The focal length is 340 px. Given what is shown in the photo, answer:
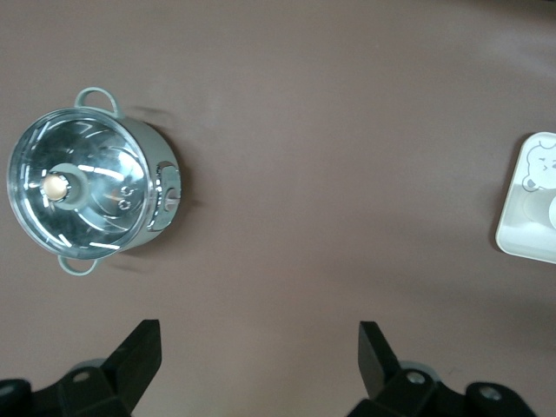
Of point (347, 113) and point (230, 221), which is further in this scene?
point (230, 221)

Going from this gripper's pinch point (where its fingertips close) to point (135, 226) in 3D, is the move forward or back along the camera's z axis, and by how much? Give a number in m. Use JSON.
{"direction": "forward", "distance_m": 0.372}

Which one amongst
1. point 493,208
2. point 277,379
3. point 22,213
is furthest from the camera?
point 277,379

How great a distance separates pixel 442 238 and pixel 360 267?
0.161 meters

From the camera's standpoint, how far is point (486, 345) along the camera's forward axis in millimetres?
639

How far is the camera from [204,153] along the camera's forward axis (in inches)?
25.29

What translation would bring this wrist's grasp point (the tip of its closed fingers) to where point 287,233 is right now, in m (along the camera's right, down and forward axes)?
(0.024, -0.022, 0.483)

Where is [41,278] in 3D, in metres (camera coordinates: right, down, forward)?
(-0.505, 0.139, 0.703)

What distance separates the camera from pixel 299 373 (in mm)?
678

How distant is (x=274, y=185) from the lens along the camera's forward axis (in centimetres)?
63.8

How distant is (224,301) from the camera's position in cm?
67.4

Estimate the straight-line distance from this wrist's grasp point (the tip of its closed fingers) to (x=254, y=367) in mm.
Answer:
580

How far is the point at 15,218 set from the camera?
691 millimetres

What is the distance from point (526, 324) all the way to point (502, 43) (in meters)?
0.513

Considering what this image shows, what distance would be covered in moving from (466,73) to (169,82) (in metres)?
0.537

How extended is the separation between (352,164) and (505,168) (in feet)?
0.893

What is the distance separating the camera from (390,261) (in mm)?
637

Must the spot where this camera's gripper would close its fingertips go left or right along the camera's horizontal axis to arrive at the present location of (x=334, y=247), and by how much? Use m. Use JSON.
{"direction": "right", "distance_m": 0.113}

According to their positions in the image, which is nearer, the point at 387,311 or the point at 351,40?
the point at 351,40

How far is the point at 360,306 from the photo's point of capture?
651mm

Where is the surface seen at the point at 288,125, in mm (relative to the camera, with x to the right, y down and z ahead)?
(15, -161, 623)

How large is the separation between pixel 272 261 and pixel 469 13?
0.563 meters

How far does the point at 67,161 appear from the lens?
1.884 ft

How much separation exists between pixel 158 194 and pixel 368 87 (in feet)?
1.346

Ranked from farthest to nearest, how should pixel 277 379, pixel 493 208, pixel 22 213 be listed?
pixel 277 379
pixel 493 208
pixel 22 213

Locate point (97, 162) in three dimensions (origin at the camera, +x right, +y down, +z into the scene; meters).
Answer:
(-0.325, -0.088, 0.595)
